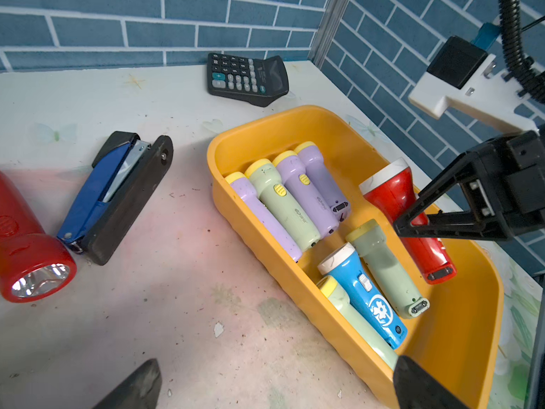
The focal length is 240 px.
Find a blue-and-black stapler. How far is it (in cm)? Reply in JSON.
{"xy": [131, 164], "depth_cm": 26.1}
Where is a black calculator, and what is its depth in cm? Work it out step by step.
Position in the image: (253, 81)
Edges: (207, 78), (288, 82)
Apparent size = sqrt((288 - 207)^2 + (82 - 78)^2) = 81 px
Real size ≈ 14.6 cm
Distance from the camera = focal length * real size / apparent size = 240 * 14.6 / 81 = 43.3 cm
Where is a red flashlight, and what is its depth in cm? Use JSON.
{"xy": [32, 266], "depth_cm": 17.4}
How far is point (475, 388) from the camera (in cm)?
21.9
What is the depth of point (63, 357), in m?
0.186
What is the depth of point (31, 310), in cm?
19.4
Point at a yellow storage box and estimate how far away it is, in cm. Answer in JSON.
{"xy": [452, 339], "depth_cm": 28.2}
